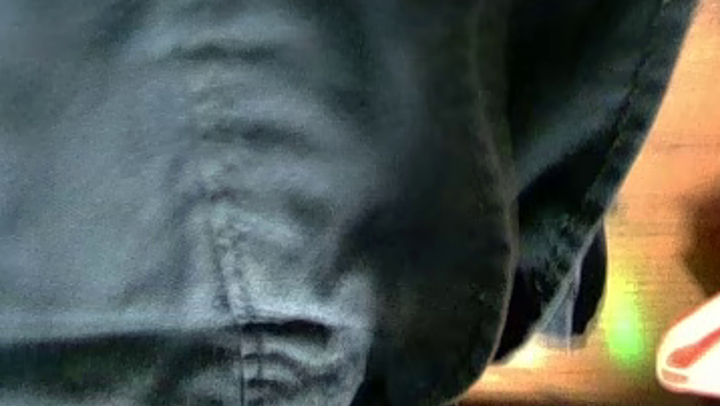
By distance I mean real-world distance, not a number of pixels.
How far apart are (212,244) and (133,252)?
19mm

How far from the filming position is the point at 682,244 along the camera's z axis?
0.142 meters

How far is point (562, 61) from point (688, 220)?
5.8 centimetres

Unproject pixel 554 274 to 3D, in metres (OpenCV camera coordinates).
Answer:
(0.036, 0.013, 0.118)

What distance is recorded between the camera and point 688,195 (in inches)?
5.10

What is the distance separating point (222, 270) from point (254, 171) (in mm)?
27

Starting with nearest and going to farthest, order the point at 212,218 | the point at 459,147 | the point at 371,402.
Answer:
the point at 371,402, the point at 459,147, the point at 212,218

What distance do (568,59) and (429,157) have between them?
0.092 ft

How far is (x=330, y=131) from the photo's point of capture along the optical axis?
0.115 meters

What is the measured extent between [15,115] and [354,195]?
0.064 metres

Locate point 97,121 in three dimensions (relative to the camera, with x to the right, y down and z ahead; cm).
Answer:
(-4.7, -1.5, 12.0)

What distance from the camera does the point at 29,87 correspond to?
0.385 feet

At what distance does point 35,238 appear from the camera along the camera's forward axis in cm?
14.4

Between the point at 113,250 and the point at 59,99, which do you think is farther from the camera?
the point at 113,250

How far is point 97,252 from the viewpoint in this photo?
0.470ft

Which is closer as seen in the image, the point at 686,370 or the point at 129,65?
the point at 129,65

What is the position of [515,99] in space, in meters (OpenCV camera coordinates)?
(0.026, -0.017, 0.106)

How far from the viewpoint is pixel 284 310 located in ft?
0.458

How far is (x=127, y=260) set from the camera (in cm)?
14.3

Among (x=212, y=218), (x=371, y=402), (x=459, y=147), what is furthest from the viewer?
(x=212, y=218)

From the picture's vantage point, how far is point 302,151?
0.118 m

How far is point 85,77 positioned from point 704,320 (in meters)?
0.123

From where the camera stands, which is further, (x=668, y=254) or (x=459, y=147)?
(x=668, y=254)
